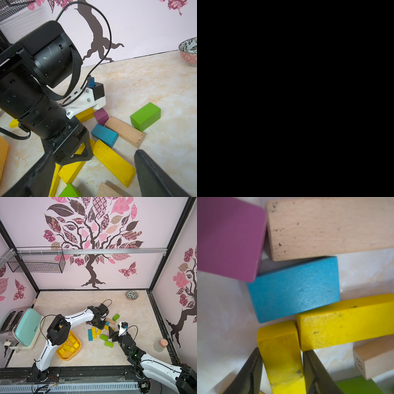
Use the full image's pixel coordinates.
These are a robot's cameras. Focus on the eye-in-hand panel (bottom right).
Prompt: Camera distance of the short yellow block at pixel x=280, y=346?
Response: 3.2 in

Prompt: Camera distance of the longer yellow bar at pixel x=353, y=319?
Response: 3.6 in

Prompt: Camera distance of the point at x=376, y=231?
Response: 2.9 in

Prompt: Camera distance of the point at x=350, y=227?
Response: 2.7 in

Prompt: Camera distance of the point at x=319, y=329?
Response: 3.4 in

